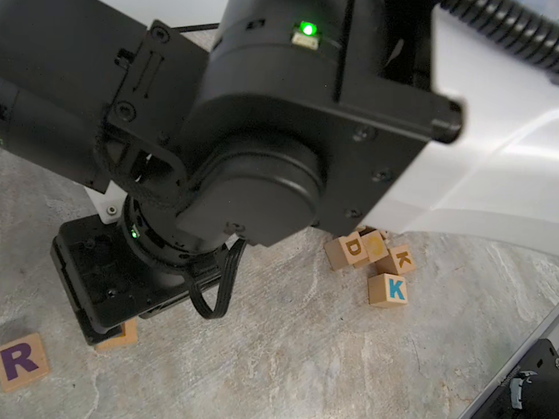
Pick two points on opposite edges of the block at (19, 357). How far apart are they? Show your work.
True size ≈ 2.9 cm
Edges: (13, 341), (29, 383)
Apparent size = sqrt((29 - 13)^2 + (383 - 341)^2) = 45 px
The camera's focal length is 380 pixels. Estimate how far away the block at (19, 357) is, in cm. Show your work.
Depth = focal length * true size / apparent size = 380 * 2.9 / 45 = 24.5 cm
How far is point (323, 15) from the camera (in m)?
0.106
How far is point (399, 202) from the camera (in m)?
0.121
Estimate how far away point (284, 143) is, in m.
0.103
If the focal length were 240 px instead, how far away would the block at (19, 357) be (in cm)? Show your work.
Depth = focal length * true size / apparent size = 240 * 2.9 / 45 = 15.5 cm
